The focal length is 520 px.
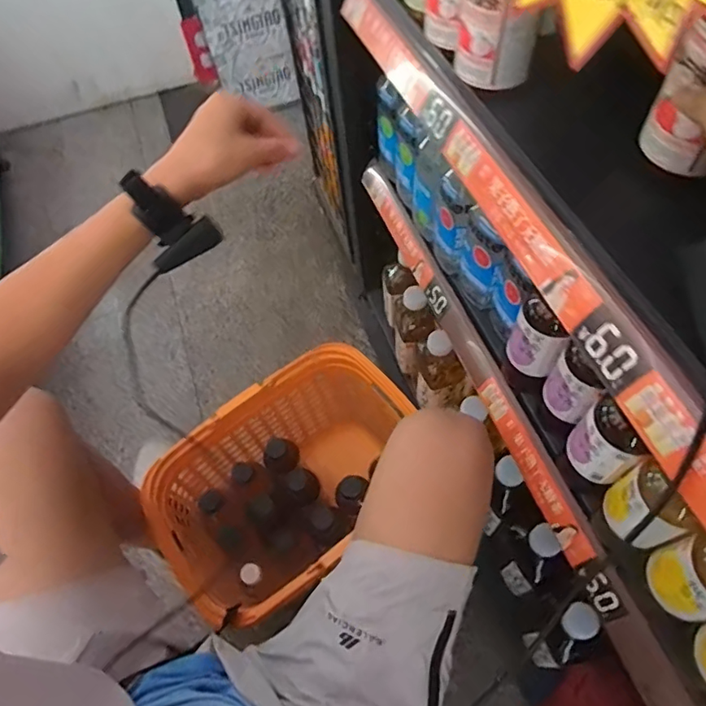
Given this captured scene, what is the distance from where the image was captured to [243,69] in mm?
1507

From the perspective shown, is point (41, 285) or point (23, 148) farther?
point (23, 148)

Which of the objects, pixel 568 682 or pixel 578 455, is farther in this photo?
pixel 568 682

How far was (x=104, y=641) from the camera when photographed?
1.727 ft

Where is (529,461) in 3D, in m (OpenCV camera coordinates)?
(0.204, 0.126, 0.600)

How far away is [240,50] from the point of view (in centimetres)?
146.5

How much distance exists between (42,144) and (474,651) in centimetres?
182.9

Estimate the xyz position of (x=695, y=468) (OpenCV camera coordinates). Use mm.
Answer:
(213, 72, 323)

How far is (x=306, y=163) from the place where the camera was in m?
1.491

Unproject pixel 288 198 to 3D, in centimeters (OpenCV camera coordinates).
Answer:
(-18.2, -43.5, 146.2)

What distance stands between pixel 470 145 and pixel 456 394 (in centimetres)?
48.1

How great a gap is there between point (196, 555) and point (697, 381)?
759mm

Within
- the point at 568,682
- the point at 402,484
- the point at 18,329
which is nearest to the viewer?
the point at 18,329

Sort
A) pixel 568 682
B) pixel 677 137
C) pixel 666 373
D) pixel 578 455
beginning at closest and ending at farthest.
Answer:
pixel 666 373, pixel 677 137, pixel 578 455, pixel 568 682

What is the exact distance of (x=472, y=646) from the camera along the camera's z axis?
825 millimetres

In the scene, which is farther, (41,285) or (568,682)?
(568,682)

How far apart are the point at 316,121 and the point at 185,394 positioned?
0.634 m

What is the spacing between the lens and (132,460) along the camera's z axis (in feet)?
3.586

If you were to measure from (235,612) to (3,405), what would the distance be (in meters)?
0.419

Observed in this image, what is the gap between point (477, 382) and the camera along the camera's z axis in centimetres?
66.6

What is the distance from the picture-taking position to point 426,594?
0.496m

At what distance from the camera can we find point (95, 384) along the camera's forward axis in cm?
116.3

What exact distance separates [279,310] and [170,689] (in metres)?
0.898
